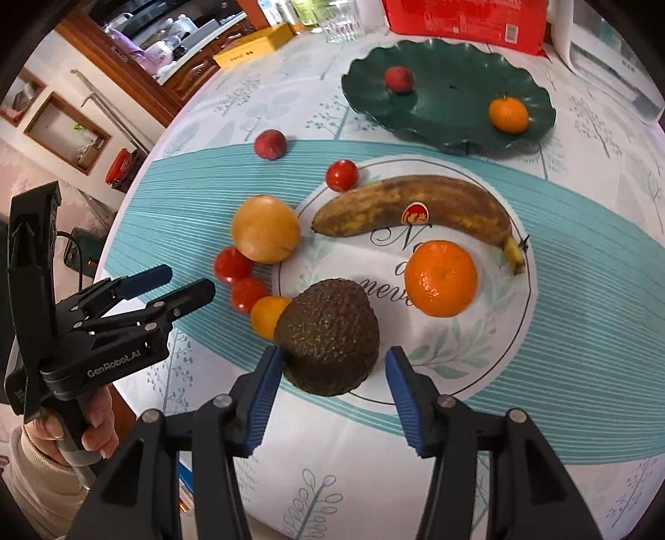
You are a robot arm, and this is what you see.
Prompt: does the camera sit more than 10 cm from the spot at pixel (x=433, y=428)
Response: nope

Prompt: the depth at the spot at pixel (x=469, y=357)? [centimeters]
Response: Looks like 14 cm.

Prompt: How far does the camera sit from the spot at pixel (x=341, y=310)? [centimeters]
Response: Looks like 12 cm.

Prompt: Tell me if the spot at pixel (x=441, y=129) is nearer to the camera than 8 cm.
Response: nope

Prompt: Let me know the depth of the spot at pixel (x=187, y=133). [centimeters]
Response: Approximately 34 cm.

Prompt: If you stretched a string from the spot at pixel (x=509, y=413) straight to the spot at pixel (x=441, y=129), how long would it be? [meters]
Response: It comes to 0.23 m.

